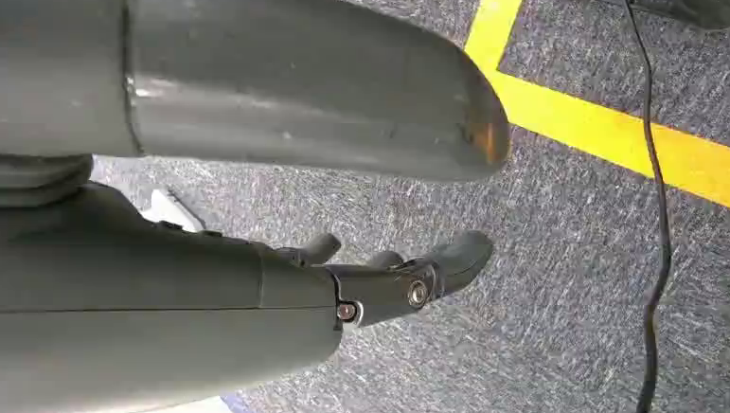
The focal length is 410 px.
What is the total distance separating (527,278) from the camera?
21.09 inches

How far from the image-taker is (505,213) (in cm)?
55.1

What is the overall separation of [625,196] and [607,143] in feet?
0.212

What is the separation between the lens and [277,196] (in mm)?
841

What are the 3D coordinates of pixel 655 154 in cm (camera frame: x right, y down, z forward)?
(31.6, -5.6, 43.2)

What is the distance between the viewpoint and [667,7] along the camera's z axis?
1.320 feet

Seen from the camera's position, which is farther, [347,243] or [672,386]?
[347,243]

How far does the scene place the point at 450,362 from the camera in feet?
2.023

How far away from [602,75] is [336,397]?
699mm

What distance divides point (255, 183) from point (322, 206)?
0.644 ft

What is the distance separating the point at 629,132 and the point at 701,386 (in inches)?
11.51

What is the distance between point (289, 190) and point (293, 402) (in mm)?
460

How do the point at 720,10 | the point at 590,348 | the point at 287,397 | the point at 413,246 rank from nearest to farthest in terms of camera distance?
the point at 720,10, the point at 590,348, the point at 413,246, the point at 287,397

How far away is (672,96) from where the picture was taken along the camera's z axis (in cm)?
42.1

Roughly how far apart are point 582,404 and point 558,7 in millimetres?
495

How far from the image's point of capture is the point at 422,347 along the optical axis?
2.120 ft

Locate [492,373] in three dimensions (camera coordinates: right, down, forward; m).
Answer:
(0.185, 0.241, 0.576)

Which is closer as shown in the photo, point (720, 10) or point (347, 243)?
point (720, 10)

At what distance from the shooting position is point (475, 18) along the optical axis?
1.800 ft

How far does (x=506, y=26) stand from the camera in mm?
524

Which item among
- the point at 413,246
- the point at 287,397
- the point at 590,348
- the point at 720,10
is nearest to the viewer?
the point at 720,10

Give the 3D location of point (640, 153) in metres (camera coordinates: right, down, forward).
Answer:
(0.309, -0.059, 0.446)

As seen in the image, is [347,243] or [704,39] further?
[347,243]
